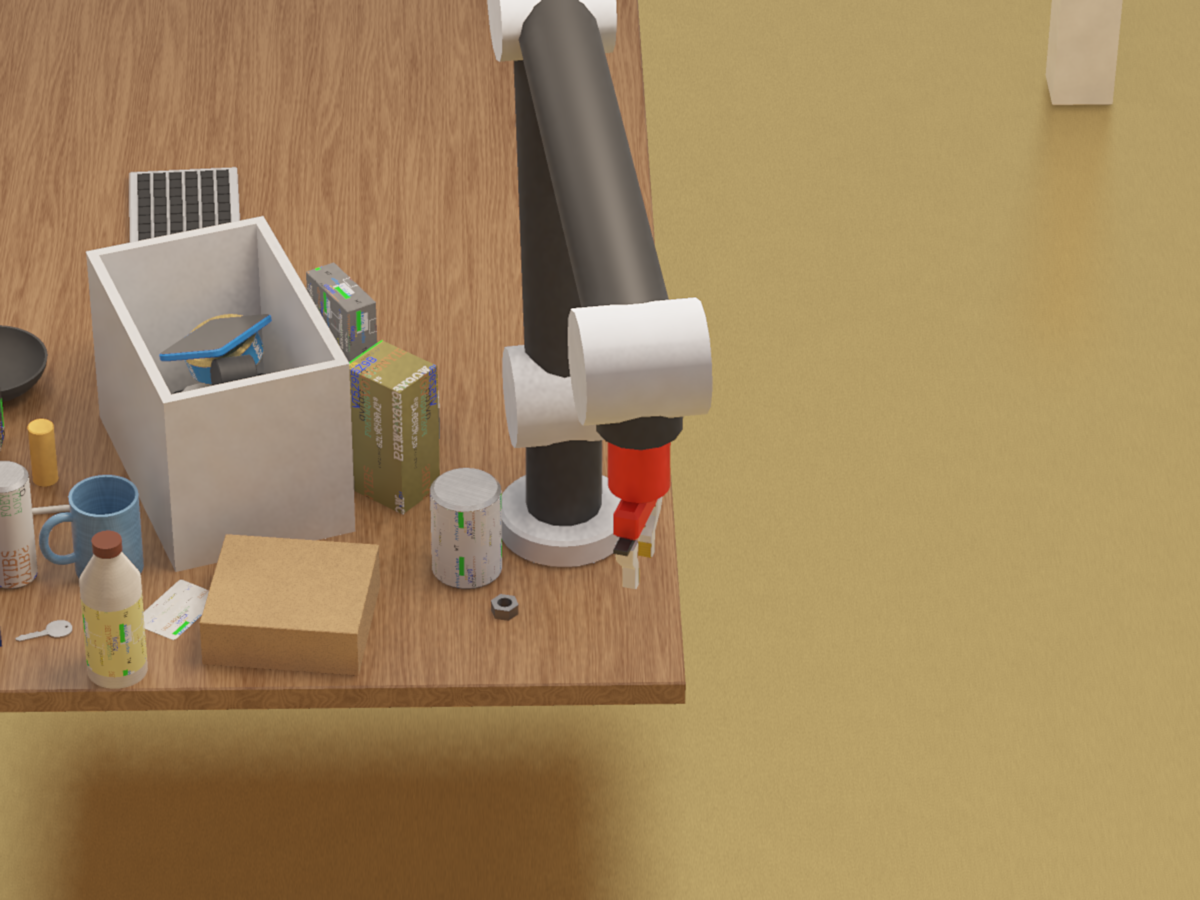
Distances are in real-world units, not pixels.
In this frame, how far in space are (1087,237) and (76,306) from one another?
1.86 metres

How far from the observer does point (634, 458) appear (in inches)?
144.05

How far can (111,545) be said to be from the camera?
398.5cm

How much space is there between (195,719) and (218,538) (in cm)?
84.2

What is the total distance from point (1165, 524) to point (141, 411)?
1695 millimetres

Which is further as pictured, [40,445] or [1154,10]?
[1154,10]

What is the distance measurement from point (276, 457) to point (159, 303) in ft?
0.96

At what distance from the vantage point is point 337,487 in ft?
13.91

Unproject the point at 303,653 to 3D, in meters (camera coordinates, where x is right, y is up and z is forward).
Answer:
(-0.303, -0.208, 4.075)

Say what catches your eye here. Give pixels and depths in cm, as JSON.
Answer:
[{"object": "can", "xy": [466, 528], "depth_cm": 415.0}, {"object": "key", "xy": [51, 631], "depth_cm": 413.5}]

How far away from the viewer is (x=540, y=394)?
13.530ft

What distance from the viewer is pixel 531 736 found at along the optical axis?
4995 millimetres

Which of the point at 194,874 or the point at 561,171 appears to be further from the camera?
the point at 194,874

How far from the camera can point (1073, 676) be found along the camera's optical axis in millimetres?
5098

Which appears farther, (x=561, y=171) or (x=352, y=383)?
(x=352, y=383)

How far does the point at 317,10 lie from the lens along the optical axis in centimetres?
517.5

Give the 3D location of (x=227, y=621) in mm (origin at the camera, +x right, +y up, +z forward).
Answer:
(-380, -175, 4067)

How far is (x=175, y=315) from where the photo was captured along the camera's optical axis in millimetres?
4394
